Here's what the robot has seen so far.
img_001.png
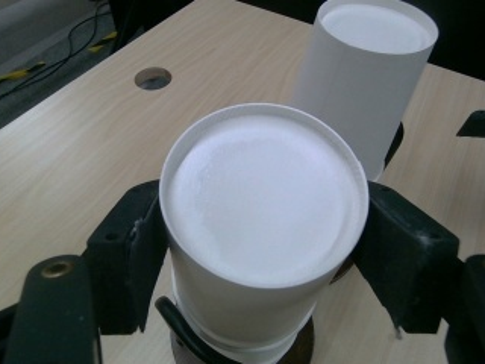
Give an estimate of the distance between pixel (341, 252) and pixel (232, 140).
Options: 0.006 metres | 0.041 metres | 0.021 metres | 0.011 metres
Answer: 0.041 metres
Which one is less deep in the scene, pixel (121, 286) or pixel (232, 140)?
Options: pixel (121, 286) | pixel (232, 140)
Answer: pixel (121, 286)
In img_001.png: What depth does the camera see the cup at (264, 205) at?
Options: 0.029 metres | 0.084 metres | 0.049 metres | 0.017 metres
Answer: 0.084 metres
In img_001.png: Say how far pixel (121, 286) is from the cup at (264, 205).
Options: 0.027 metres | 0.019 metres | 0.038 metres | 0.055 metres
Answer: 0.038 metres
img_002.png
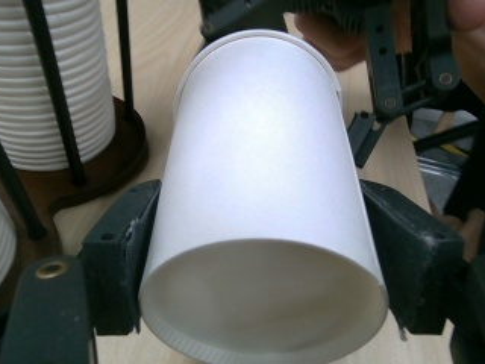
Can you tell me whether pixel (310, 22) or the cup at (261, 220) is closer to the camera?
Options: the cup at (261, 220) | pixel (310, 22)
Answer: the cup at (261, 220)
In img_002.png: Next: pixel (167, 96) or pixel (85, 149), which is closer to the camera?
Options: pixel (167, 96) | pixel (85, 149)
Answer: pixel (85, 149)
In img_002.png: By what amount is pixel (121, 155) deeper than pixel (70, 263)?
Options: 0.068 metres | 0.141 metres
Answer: 0.141 metres
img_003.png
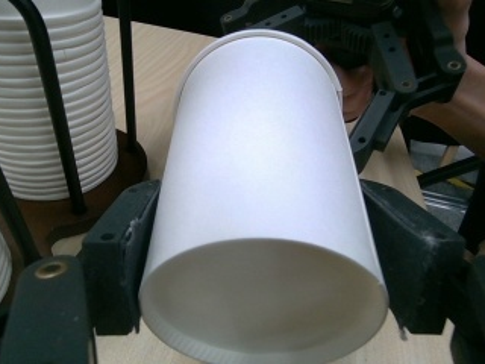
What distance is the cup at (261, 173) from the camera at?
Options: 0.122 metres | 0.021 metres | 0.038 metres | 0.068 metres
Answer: 0.068 metres
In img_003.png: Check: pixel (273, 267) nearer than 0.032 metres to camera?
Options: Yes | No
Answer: No
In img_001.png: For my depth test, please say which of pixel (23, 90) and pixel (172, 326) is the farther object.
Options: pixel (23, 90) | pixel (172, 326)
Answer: pixel (23, 90)
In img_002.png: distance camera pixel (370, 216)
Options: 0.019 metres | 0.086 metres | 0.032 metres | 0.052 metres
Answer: 0.086 metres
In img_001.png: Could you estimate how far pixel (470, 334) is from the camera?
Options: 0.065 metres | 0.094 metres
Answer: 0.065 metres
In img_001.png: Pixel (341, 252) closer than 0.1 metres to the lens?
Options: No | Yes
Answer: Yes
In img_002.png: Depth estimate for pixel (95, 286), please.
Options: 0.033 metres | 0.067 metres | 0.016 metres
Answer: 0.067 metres
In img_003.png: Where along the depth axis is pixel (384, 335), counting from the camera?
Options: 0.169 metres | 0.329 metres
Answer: 0.169 metres
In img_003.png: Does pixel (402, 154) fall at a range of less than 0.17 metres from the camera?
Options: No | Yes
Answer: No
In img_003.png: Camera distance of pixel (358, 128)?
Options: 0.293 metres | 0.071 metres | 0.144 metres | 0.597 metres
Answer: 0.144 metres
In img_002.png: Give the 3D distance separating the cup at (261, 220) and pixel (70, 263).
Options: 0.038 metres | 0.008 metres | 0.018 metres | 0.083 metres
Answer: 0.038 metres
